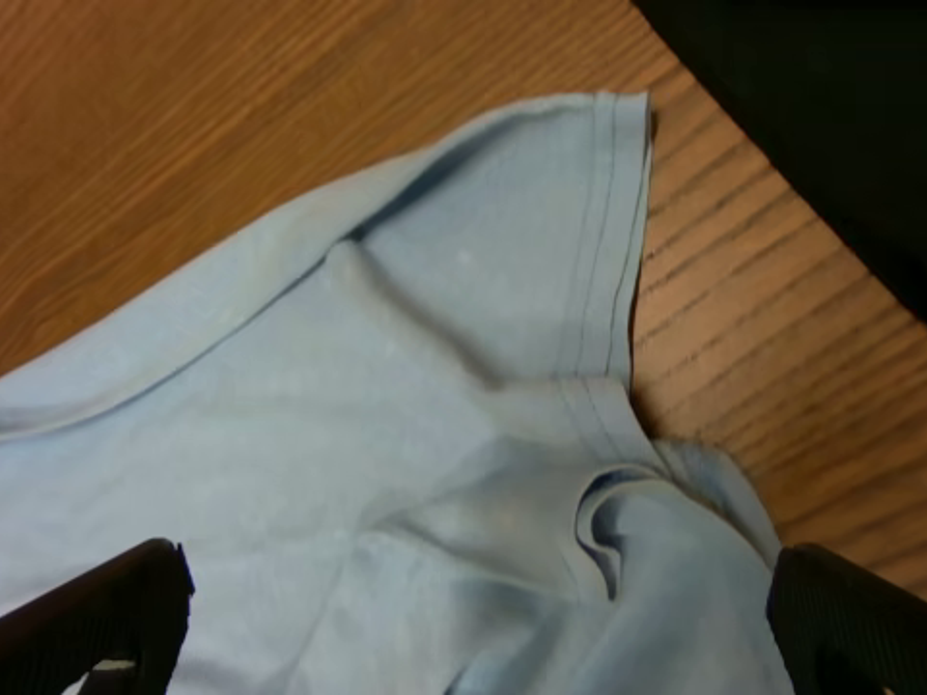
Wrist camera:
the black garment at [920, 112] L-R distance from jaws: 0.115 m to the right
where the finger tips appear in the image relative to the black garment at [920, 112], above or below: below
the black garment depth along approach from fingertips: 0.102 m
